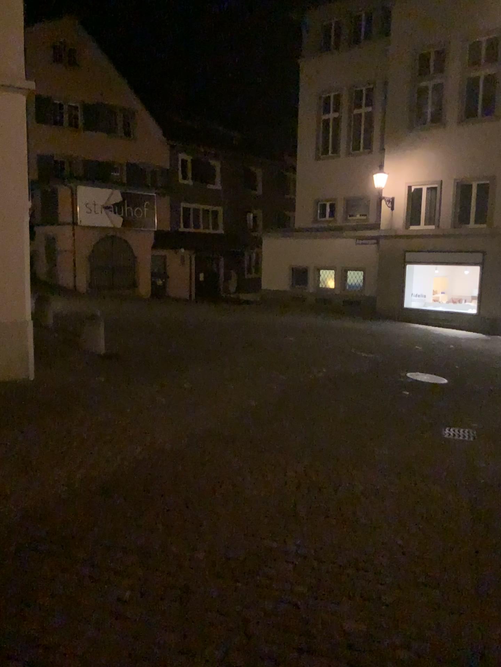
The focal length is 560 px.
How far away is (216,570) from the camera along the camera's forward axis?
2.99 metres

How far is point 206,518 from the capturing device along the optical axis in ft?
11.9

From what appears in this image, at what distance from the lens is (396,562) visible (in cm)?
325

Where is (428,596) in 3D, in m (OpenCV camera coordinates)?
(0.94, 1.42, 2.91)

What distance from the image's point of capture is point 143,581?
281 centimetres

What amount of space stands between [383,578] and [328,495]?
3.80ft

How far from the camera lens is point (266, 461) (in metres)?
4.80

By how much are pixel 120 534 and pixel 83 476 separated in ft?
3.14

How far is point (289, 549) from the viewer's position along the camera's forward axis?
130 inches

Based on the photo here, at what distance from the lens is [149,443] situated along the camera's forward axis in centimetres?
498

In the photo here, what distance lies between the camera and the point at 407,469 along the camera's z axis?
16.2ft

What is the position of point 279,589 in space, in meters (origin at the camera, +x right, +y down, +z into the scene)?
(0.15, 1.36, 2.86)

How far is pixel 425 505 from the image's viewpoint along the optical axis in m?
4.17

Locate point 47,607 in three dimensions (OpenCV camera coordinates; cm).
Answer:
(-92, 128, 253)
